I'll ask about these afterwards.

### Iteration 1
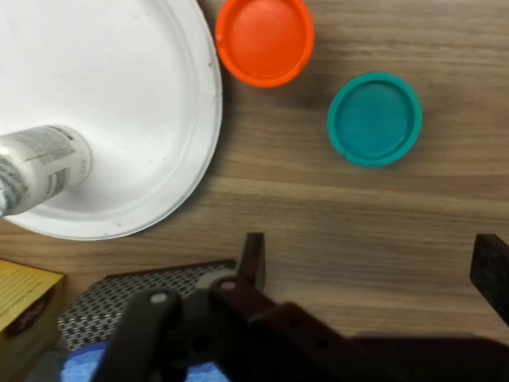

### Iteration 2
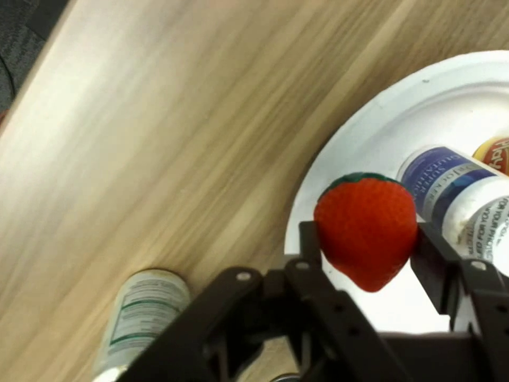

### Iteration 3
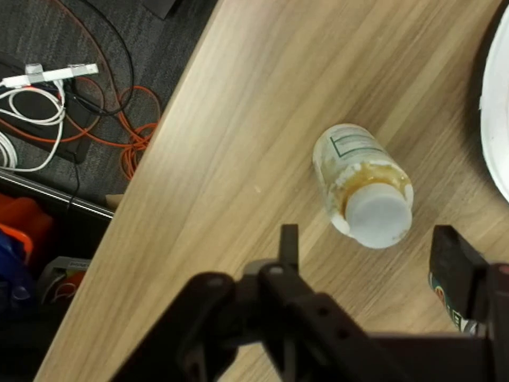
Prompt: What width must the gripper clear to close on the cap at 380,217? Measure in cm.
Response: Roughly 2.7 cm

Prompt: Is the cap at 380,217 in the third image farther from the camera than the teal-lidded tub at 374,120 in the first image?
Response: No

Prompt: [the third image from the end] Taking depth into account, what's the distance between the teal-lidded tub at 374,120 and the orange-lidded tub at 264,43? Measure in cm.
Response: Roughly 7.2 cm

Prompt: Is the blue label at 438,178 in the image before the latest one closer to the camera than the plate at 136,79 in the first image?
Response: Yes

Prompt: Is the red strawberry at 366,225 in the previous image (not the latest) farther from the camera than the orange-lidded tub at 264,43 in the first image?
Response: No

